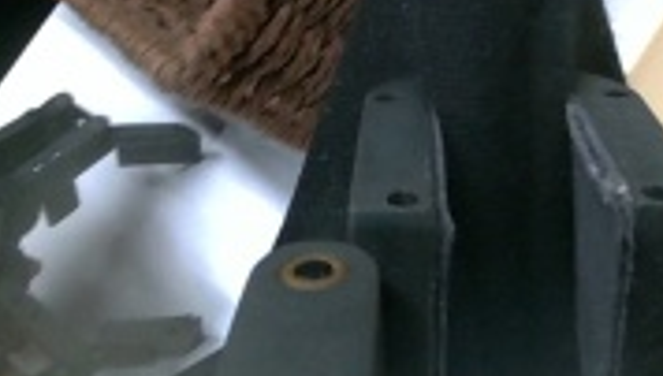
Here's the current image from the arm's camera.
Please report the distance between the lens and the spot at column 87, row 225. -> It's about 44.4 centimeters away.
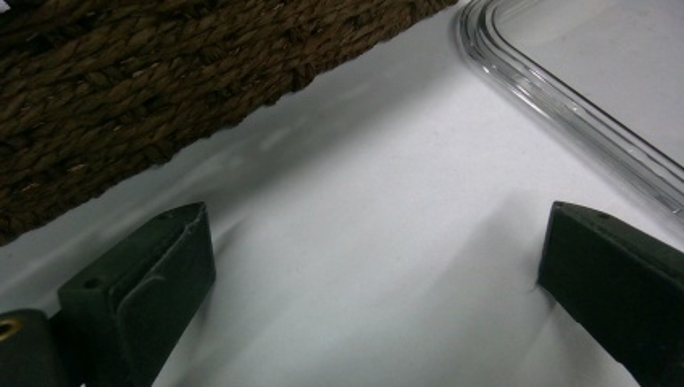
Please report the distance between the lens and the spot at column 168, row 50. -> It's about 8.8 centimeters away.
